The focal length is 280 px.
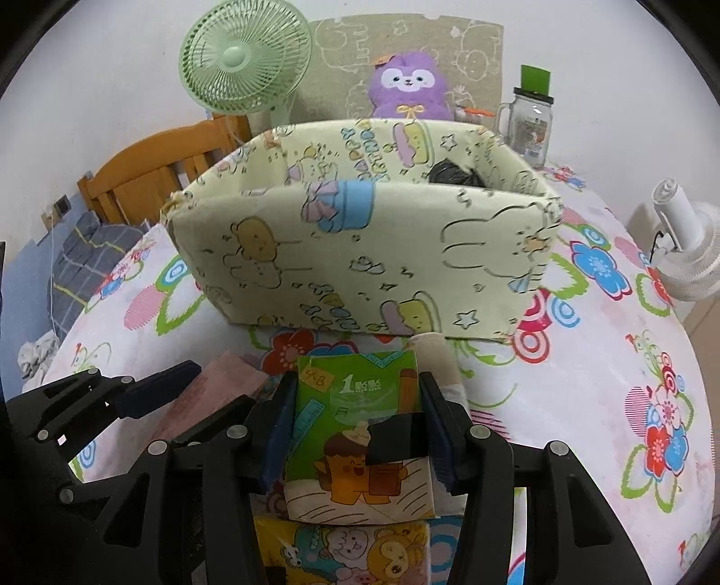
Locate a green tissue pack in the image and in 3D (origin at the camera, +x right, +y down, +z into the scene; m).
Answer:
[356, 431], at (0.000, 0.045, 0.094)

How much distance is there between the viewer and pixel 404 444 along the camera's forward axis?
0.089 meters

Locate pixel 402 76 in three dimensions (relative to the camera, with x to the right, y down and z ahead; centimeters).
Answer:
(7.5, -38.9, 34.0)

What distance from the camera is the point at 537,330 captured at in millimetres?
159

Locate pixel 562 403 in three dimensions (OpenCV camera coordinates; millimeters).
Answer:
(121, 57, 124)

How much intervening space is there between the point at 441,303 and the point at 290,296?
0.259ft

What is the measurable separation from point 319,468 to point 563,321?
18.5cm

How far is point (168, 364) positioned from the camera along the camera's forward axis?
0.168 meters

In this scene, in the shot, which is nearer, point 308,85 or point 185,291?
point 185,291

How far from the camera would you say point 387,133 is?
19.8 cm

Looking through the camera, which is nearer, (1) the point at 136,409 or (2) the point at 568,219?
(1) the point at 136,409

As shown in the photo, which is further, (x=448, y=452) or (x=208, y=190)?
(x=208, y=190)

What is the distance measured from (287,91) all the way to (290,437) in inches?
17.57

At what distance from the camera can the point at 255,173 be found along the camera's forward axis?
0.625 ft

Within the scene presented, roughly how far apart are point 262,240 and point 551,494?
137 mm

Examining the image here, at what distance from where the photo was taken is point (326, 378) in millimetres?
110

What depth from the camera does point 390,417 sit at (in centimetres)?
9.6

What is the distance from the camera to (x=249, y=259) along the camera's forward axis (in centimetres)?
12.3

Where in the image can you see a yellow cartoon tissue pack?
(346,553)
